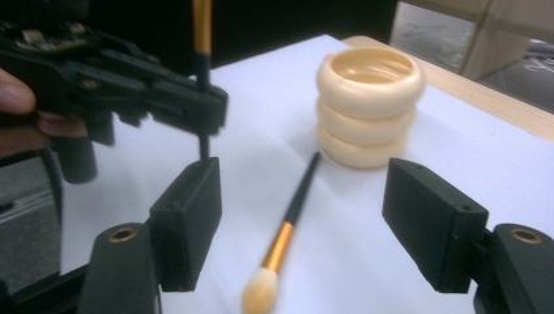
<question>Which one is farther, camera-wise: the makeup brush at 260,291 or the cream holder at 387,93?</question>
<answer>the cream holder</answer>
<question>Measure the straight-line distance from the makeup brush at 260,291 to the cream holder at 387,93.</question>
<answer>18.9 centimeters</answer>
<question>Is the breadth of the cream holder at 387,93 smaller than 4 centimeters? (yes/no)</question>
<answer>no</answer>
